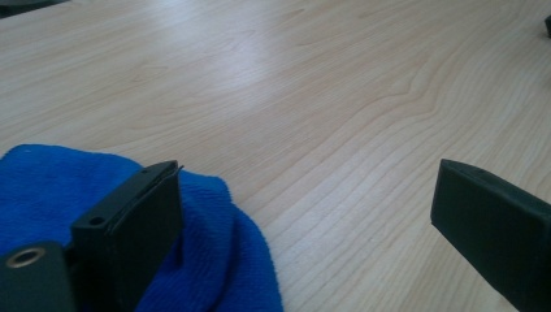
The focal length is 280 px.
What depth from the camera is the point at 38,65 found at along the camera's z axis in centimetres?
25.0

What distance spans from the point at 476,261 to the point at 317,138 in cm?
13.5

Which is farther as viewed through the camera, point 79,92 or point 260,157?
point 79,92

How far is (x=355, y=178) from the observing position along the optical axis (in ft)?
0.603

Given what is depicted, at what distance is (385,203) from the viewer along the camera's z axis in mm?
173

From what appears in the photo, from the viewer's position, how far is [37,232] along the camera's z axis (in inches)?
5.12

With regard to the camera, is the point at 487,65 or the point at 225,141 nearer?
the point at 225,141

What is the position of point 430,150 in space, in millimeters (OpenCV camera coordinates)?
(110, -4, 199)

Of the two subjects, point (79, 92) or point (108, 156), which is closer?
point (108, 156)

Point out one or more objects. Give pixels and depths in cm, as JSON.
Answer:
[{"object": "cloth", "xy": [215, 259], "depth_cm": 12.3}]

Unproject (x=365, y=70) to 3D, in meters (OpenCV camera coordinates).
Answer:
(0.081, -0.077, 0.253)

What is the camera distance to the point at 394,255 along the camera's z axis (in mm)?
154

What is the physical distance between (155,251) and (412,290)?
130mm

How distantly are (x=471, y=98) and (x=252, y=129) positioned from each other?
0.184 m

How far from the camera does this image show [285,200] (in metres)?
0.173

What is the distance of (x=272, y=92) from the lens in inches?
9.15

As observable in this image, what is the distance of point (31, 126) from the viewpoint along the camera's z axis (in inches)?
8.10

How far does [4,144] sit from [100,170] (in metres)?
0.096
